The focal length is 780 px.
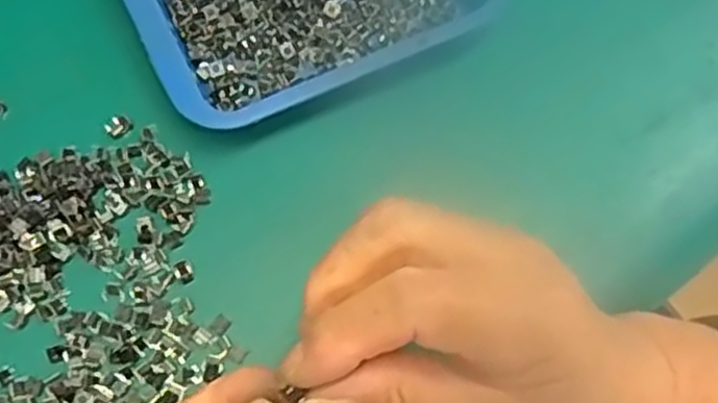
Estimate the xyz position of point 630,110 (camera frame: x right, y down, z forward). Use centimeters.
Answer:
(12.5, -4.1, 37.4)

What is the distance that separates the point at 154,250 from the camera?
319 millimetres

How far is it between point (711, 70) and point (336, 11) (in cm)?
17.5

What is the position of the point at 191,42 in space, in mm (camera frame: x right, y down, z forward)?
(-75, -70, 348)

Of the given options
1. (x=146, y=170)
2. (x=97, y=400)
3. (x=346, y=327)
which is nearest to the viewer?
(x=346, y=327)

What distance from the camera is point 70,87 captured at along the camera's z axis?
344mm

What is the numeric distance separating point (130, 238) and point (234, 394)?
0.395 ft

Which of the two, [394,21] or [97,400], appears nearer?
[97,400]

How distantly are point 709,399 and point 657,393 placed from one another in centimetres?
2.2

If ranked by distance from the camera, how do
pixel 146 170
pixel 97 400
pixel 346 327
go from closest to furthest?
1. pixel 346 327
2. pixel 97 400
3. pixel 146 170

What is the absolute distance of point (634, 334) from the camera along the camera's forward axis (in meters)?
0.258

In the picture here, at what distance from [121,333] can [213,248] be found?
72 millimetres

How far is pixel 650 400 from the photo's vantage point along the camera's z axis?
24.1cm

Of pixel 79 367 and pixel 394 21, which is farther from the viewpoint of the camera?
pixel 394 21

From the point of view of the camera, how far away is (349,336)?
201 millimetres

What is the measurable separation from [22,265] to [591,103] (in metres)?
0.264

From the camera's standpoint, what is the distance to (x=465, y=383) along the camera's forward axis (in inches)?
8.67

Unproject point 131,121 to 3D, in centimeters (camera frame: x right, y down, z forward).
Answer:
(-10.1, -3.5, 34.2)

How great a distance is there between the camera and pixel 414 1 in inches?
14.44

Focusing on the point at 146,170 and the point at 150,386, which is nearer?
the point at 150,386

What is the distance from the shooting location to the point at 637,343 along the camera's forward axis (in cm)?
25.6

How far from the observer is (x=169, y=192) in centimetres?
32.8

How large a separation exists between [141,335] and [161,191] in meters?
0.062
